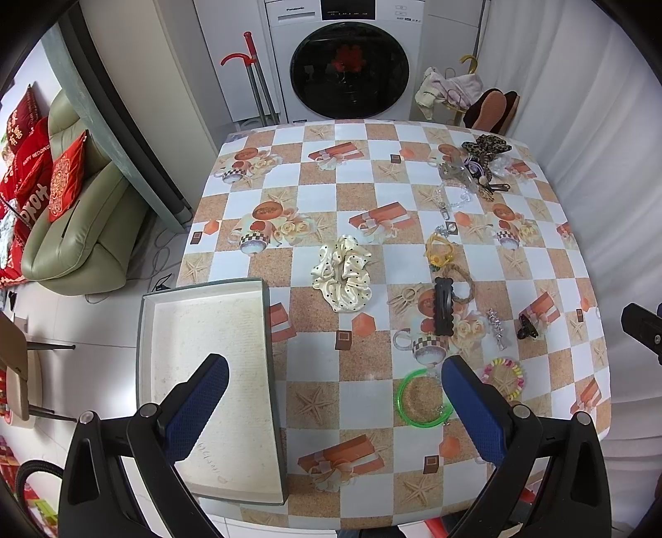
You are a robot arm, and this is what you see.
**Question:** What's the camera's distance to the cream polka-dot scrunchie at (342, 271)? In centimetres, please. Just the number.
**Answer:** 32.3

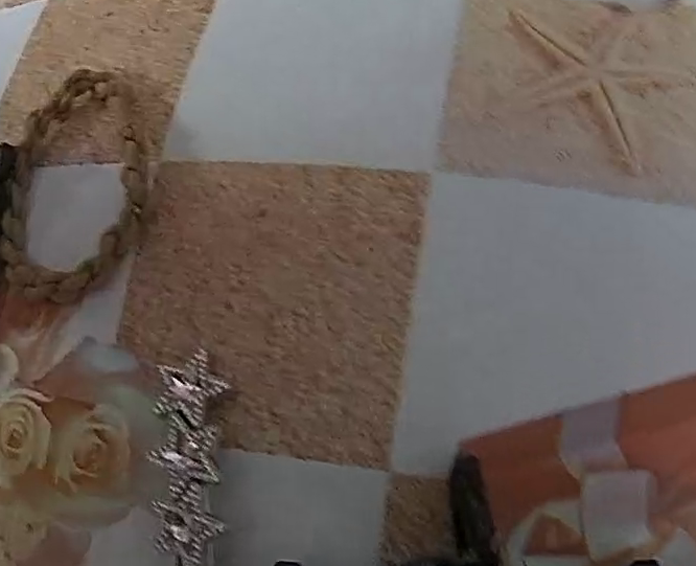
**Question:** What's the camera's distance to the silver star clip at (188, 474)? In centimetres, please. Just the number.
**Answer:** 12.9

